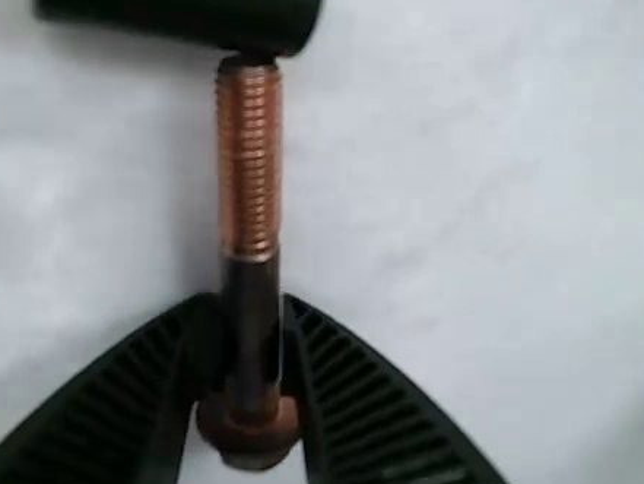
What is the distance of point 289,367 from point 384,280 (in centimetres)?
3.5

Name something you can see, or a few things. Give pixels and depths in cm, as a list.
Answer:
- copper bolt (247,179): 10.1 cm

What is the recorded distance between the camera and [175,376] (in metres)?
0.105

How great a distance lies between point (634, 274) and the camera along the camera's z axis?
6.65 inches

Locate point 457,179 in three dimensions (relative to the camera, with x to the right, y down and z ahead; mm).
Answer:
(27, -13, 136)

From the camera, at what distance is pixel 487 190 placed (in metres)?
0.140

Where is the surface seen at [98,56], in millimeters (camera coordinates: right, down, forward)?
(-34, -29, 99)

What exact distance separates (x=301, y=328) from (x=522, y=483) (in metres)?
0.108

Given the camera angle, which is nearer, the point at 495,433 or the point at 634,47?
the point at 634,47

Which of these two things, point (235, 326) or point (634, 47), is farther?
point (634, 47)

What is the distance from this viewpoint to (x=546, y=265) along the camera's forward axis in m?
0.157

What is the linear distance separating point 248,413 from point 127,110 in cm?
5.8

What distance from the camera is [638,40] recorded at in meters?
0.138

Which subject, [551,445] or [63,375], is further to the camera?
[551,445]

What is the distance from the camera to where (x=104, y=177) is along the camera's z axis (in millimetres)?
108

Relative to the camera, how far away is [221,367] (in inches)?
4.58

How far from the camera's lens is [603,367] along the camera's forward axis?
181mm

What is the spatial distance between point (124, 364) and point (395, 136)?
0.211 ft
